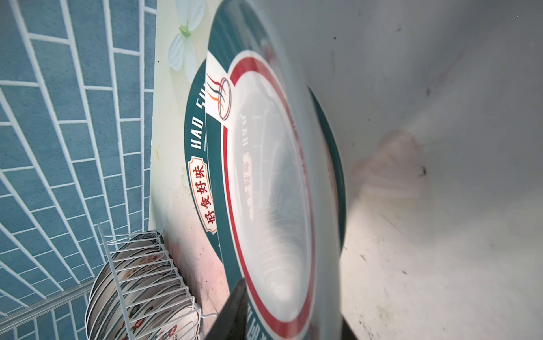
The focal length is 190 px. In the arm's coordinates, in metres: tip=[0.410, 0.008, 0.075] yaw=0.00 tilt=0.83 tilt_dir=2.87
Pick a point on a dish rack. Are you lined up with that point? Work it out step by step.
Dish rack: at (181, 321)
Where the gripper would land, going straight down: (336, 237)
Gap right in the picture ≈ -0.260 m
Gap up in the picture ≈ -0.254 m
Picture right, in the arm's axes = (cos(yaw), sin(yaw)) = (cos(0.00), sin(0.00)) = (1.000, 0.000)
Picture up, in the arm's axes = (-sin(yaw), cos(yaw)) = (0.000, 1.000)
Move = gap right * picture right + gap up * picture up = -0.260 * (1.000, 0.000) + (-0.254) * (0.000, 1.000) = (-0.260, -0.254) m
Target = tip + move = (0.410, 0.008) + (-0.260, -0.254) = (0.150, -0.246) m
Distance to move = sqrt((-0.260)^2 + (-0.254)^2) = 0.363 m
Lined up (within 0.02 m)? 0.363 >= 0.02, so no
